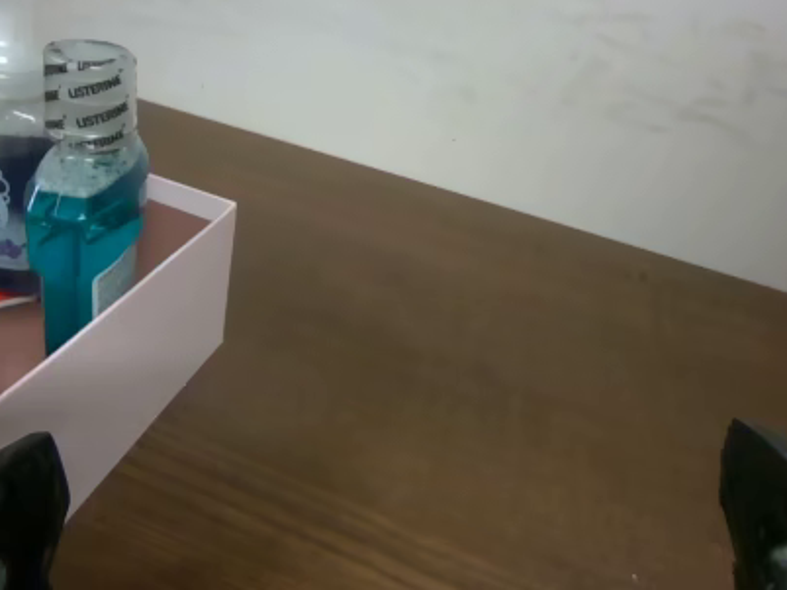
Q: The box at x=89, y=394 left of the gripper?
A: yes
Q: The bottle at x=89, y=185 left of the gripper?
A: yes
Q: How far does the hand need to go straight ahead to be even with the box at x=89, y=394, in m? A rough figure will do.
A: About 0.12m.
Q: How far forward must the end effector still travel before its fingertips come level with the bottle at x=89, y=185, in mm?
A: Roughly 145mm ahead of the tips.
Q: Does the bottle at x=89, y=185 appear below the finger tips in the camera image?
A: No.
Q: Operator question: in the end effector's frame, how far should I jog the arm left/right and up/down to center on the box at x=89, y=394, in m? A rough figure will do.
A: Go 0.11m left and 0.08m down.
